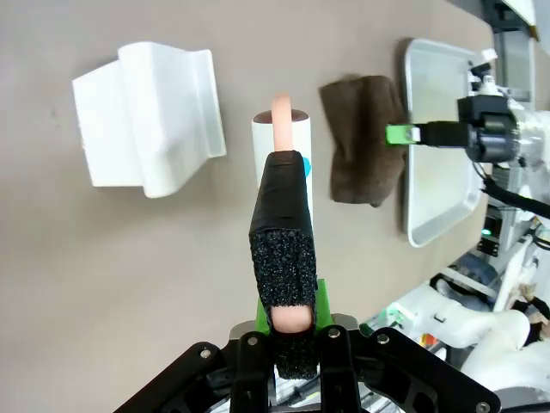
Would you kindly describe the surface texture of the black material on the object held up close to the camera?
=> Rough and grainy, with small speckles
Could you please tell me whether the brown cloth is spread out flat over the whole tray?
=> No, it isn't.
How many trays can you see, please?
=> There is one tray.
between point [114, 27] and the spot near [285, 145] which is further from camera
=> point [114, 27]
